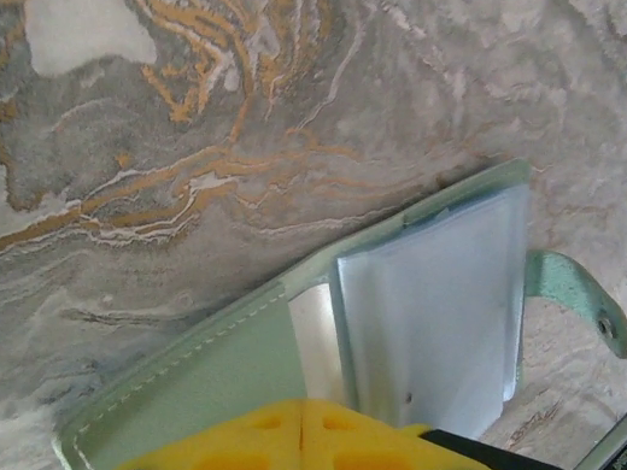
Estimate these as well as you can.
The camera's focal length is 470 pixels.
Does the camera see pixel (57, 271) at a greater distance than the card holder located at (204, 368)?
no

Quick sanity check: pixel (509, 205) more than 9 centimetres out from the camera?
yes

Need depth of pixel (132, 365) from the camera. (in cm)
10.2 centimetres

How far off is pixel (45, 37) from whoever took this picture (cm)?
7.7 centimetres

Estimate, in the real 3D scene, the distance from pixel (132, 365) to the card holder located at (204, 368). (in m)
0.017 metres

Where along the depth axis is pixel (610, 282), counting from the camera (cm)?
26.6 centimetres

